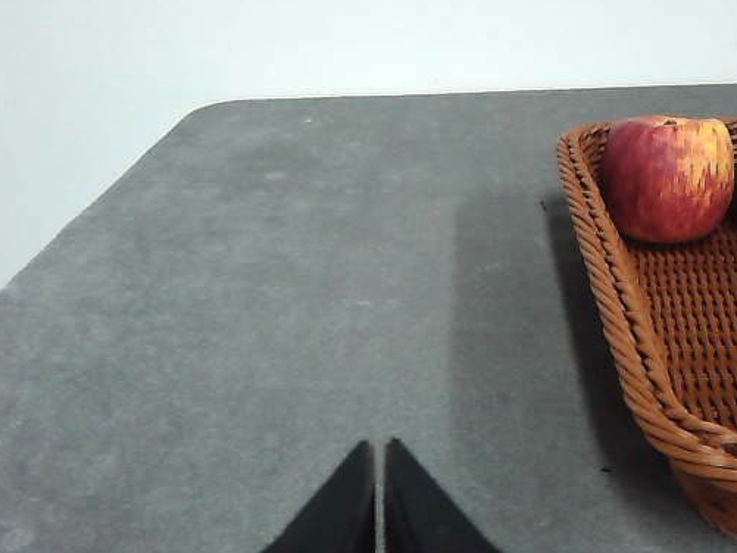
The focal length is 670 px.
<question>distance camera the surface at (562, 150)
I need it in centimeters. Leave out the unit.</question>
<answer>38.8</answer>
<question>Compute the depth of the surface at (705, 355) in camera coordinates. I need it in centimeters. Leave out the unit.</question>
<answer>30.1</answer>
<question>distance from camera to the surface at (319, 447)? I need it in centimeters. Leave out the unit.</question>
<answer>28.1</answer>
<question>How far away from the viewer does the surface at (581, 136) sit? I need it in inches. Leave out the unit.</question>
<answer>15.9</answer>
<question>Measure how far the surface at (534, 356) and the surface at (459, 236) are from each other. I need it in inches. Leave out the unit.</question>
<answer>5.2</answer>
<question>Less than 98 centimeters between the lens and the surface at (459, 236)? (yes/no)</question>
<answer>Yes.</answer>
